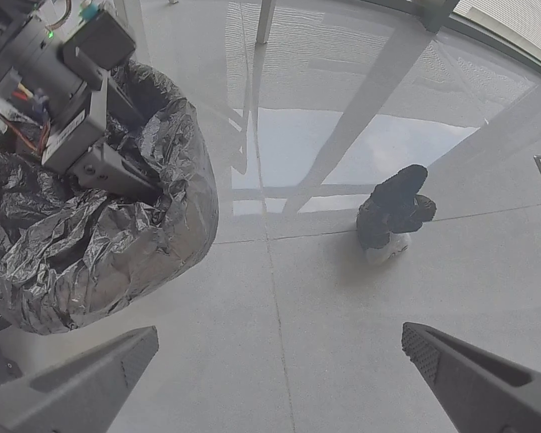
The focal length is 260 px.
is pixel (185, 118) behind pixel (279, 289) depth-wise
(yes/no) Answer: No
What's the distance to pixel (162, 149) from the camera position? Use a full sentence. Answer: The scene depth at pixel (162, 149) is 18.5 centimetres.
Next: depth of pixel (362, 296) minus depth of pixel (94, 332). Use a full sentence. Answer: Pixel (362, 296) is more remote from the camera than pixel (94, 332) by 8.7 centimetres.
